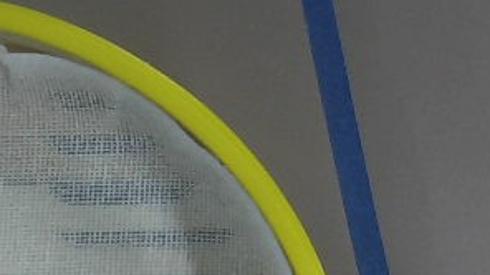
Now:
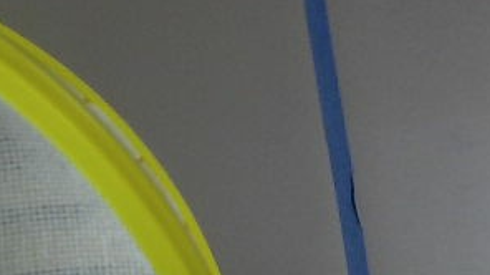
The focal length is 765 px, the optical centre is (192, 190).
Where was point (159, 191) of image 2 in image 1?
moved
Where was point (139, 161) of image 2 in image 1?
moved
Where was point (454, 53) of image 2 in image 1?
out of view
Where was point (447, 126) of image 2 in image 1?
out of view
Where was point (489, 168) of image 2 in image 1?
out of view
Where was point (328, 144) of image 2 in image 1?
out of view
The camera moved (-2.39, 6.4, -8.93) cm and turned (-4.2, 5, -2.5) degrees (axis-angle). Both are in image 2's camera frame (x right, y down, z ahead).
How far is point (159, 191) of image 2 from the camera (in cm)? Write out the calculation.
Match in image 1: it moved, so can't triangulate
Depth ≈ 13.4 cm
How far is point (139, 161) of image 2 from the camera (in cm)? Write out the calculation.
Match in image 1: it moved, so can't triangulate
Depth ≈ 13.3 cm
